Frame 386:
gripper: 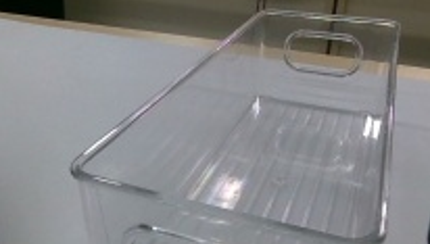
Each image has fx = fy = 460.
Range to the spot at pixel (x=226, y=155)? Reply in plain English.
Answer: Looks like 301 mm.
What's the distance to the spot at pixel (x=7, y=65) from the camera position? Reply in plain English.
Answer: Depth: 444 mm.
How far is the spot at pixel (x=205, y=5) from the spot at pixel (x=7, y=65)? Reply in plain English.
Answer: Roughly 1265 mm.
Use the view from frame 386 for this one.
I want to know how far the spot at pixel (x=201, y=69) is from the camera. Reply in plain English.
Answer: About 250 mm from the camera.
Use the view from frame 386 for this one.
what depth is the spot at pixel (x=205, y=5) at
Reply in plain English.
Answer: Roughly 1644 mm from the viewpoint.
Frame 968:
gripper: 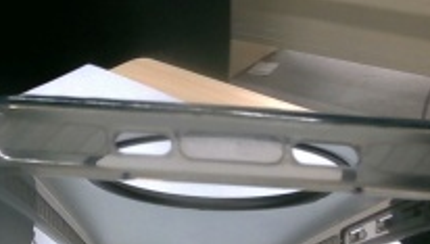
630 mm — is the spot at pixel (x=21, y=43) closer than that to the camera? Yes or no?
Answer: no
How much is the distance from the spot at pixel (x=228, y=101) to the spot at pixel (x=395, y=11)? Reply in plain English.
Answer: Estimated: 1062 mm.
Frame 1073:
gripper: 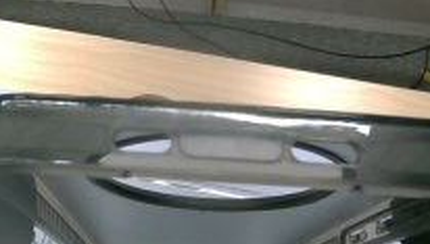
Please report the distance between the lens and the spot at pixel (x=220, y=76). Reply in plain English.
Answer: Maybe 373 mm.
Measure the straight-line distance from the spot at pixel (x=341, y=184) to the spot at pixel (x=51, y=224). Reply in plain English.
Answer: About 59 mm, straight-line.
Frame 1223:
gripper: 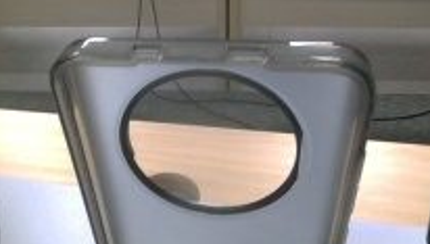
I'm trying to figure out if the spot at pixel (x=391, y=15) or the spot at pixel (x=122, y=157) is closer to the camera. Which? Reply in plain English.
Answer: The closer one is the spot at pixel (x=122, y=157).
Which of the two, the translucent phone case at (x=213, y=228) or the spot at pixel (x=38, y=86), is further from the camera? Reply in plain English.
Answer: It would be the spot at pixel (x=38, y=86).
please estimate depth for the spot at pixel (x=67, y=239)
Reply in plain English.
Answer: I'd say 265 mm.
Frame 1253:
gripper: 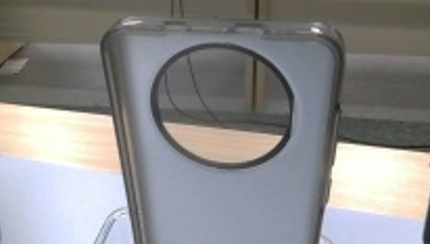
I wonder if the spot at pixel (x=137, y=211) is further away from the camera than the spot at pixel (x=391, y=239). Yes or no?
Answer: no
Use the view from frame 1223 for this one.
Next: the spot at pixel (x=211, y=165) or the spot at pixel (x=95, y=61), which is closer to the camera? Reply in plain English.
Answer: The nearer one is the spot at pixel (x=95, y=61).
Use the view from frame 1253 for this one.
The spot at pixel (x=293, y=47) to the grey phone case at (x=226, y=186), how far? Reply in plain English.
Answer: I get 66 mm.
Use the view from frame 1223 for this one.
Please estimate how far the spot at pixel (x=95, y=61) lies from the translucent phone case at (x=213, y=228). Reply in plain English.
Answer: Around 69 mm, point to point.
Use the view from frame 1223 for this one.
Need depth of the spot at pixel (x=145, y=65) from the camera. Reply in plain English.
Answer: Maybe 110 mm.
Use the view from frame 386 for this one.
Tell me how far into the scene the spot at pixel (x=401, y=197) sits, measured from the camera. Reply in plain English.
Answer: It's about 268 mm away.
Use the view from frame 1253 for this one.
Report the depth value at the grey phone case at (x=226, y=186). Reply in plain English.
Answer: Roughly 183 mm from the viewpoint.
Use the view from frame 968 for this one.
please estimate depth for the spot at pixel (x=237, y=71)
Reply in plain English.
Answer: Depth: 2290 mm.
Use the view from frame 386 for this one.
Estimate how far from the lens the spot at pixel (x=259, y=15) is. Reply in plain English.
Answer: 346 mm, roughly.
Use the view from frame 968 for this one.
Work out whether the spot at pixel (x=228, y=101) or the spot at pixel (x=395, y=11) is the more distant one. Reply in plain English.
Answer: The spot at pixel (x=395, y=11) sits farther back.
